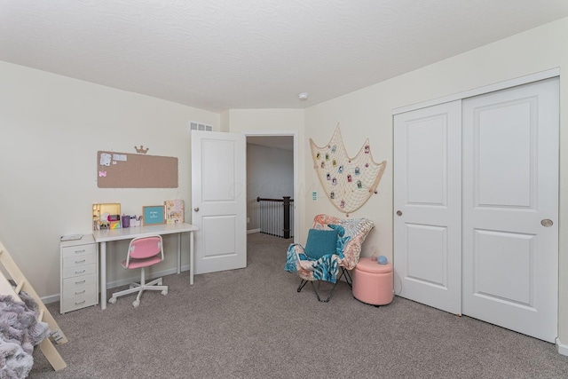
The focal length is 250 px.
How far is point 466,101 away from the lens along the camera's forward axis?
2340 millimetres

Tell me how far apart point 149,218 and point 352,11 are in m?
3.22

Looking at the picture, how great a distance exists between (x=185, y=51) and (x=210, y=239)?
2.37 metres

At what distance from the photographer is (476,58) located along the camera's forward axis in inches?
87.9

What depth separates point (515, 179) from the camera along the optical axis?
6.85 feet

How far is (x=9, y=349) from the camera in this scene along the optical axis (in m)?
1.23

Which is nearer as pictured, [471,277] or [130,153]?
[471,277]

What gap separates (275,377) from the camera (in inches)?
63.2

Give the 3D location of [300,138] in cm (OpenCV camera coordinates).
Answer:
(25, -80, 387)

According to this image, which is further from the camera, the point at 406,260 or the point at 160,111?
the point at 160,111

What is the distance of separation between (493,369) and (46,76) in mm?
4675

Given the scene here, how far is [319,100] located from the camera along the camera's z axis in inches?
138

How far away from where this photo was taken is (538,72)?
194cm

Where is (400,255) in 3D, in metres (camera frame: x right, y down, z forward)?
(1.30, 0.73, 2.79)

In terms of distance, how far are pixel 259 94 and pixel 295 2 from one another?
5.44 feet

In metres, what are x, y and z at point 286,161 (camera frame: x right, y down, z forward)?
(0.07, -0.85, 7.48)

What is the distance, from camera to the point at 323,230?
119 inches

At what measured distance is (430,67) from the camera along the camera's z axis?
251 cm

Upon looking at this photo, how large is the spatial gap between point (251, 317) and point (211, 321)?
1.18ft

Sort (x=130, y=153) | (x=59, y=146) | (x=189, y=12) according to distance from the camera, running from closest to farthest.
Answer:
(x=189, y=12) → (x=59, y=146) → (x=130, y=153)

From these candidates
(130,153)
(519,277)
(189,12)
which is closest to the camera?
(189,12)

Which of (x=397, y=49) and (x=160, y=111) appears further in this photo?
(x=160, y=111)

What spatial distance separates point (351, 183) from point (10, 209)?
364cm
